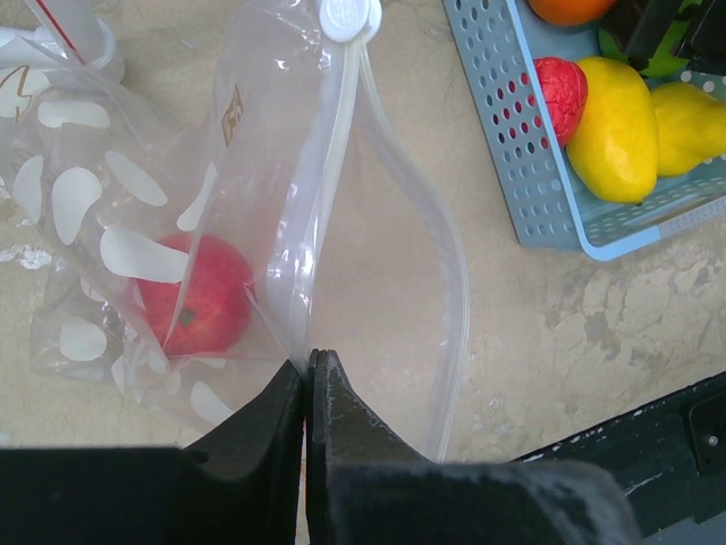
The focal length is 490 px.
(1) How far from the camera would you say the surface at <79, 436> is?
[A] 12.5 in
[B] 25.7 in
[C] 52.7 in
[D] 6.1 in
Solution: [A] 12.5 in
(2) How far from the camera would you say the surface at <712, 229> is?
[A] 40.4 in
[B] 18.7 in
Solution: [B] 18.7 in
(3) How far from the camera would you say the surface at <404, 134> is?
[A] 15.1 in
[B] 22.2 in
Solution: [A] 15.1 in
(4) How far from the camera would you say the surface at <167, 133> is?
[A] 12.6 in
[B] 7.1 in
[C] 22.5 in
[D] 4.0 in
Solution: [A] 12.6 in
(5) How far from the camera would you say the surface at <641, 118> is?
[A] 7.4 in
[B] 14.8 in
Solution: [B] 14.8 in
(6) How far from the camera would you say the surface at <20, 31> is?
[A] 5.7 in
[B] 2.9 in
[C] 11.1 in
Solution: [C] 11.1 in
